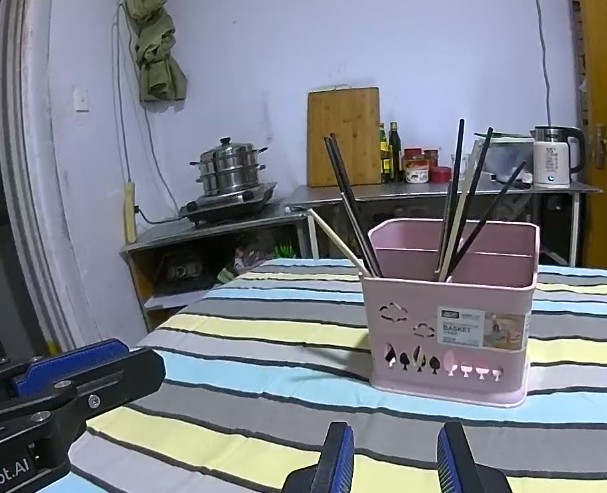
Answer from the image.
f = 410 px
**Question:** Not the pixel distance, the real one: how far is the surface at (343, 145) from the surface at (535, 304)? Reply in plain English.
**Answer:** Around 1.40 m, point to point.

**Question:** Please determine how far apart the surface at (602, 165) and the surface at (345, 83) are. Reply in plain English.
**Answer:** Roughly 1.14 m.

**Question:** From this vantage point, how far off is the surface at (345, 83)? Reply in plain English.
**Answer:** About 1.74 m from the camera.

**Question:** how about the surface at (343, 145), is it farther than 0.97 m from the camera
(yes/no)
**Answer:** yes

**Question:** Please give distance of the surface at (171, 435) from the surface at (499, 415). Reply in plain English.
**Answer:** My estimate is 0.29 m.

